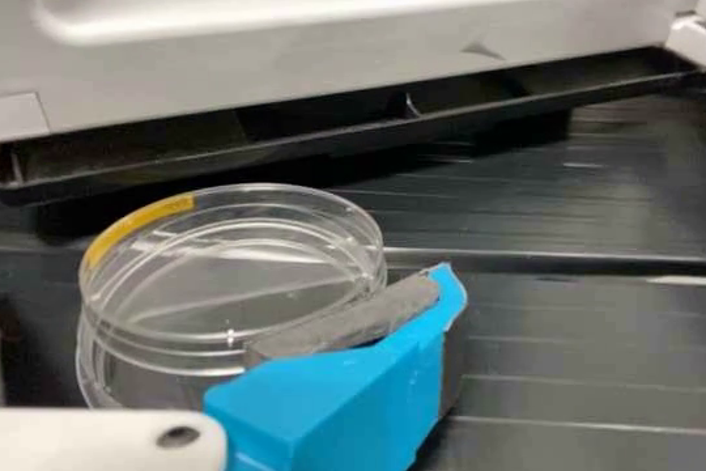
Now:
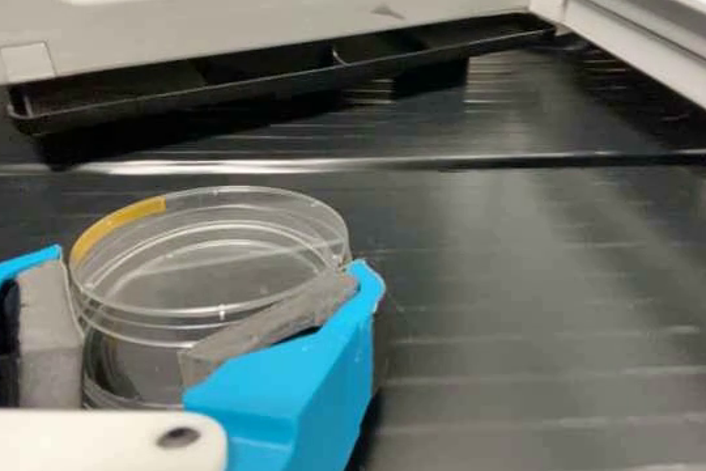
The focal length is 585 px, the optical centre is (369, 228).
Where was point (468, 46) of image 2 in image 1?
[583, 93]
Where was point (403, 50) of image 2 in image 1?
[496, 96]
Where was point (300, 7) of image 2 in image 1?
[367, 45]
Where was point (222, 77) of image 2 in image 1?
[266, 131]
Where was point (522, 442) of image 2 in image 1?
out of view
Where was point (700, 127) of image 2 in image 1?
out of view
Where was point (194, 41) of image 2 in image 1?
[229, 89]
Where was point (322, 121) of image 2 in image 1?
[388, 188]
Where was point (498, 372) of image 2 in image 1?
out of view
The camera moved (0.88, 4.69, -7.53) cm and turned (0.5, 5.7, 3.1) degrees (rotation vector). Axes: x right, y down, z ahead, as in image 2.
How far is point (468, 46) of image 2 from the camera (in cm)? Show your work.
Match in image 1: (583, 93)
Lens distortion: small
With the camera's turn undone = (583, 93) rotated by (-0.5, -5.7, -3.1) degrees = (512, 93)
Disparity in y = 93 - 46 = 47 px
Pixels from centre = 93 - 228 = -135 px
Depth = (focal length * move down - pixels from centre * move ahead) / disparity = (585 * 4.69 - (-135) * (-7.53)) / 47 = (2743.65 - 1016.55) / 47 = 1727.1 / 47 = 36.7 cm
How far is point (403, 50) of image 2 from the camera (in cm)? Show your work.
Match in image 1: (496, 96)
Lens distortion: small
With the camera's turn undone = (496, 96) rotated by (-0.5, -5.7, -3.1) degrees = (429, 98)
Disparity in y = 98 - 50 = 48 px
Pixels from centre = 98 - 228 = -130 px
Depth = (focal length * move down - pixels from centre * move ahead) / disparity = (585 * 4.69 - (-130) * (-7.53)) / 48 = (2743.65 - 978.9) / 48 = 1764.75 / 48 = 36.8 cm
